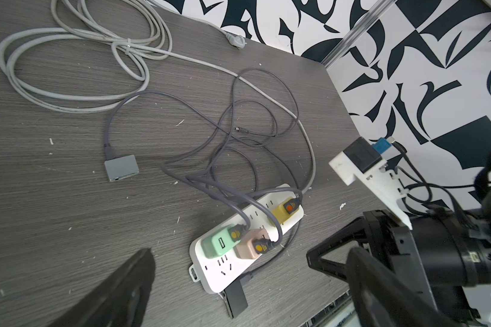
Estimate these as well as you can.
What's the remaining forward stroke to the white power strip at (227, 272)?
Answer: Approx. 11.9cm
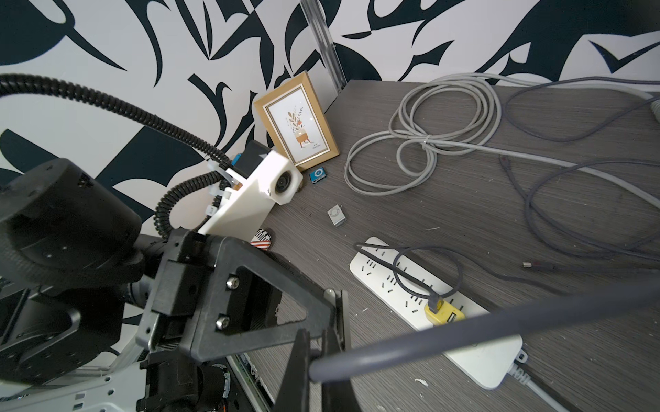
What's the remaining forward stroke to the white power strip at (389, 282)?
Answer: Approx. 21.3cm
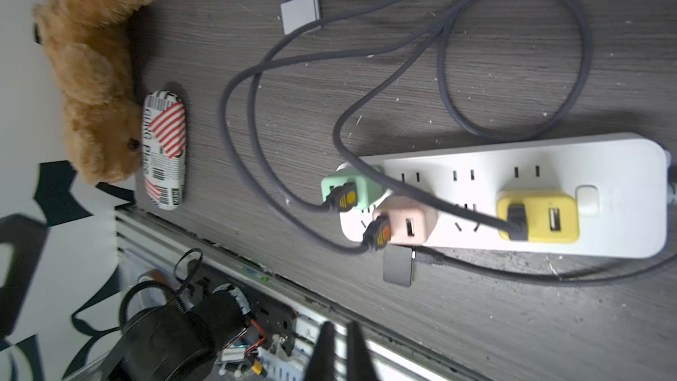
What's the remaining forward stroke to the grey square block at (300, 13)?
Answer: Approx. 25.2cm
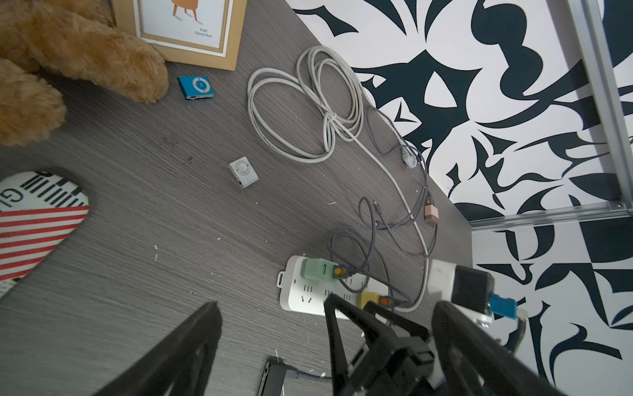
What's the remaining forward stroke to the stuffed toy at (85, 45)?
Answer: Approx. 17.9cm
